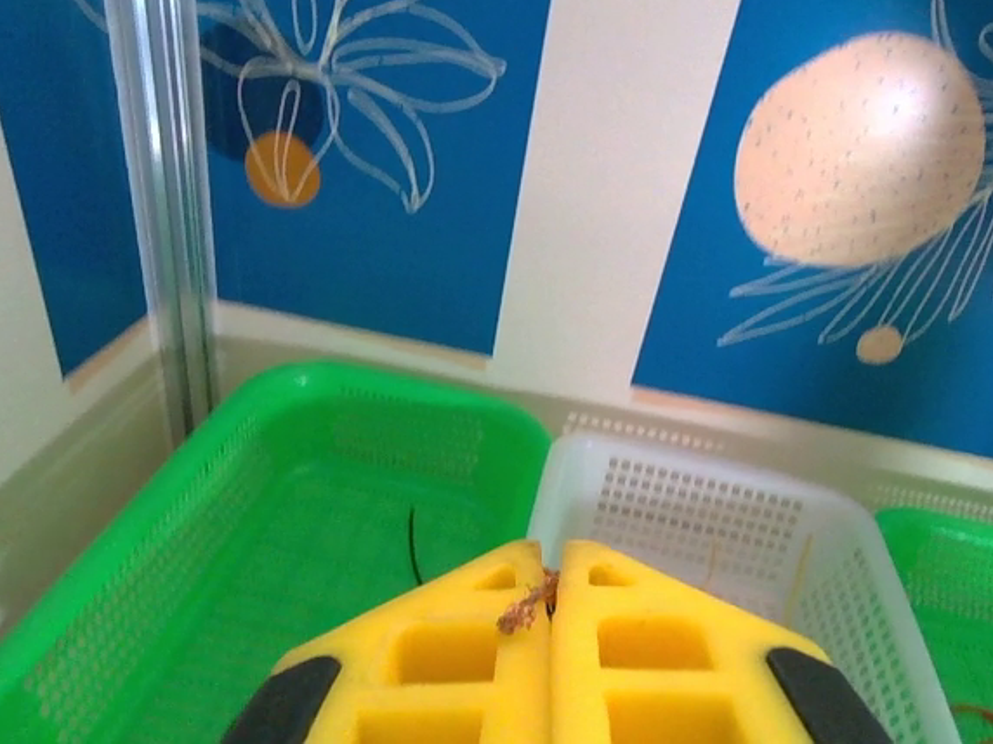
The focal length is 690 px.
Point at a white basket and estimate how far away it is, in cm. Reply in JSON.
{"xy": [771, 543], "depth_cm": 57.1}
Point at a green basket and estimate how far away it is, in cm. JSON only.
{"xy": [269, 535], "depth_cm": 54.7}
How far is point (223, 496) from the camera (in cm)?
51.5
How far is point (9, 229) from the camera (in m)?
0.41
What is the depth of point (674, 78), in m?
0.47
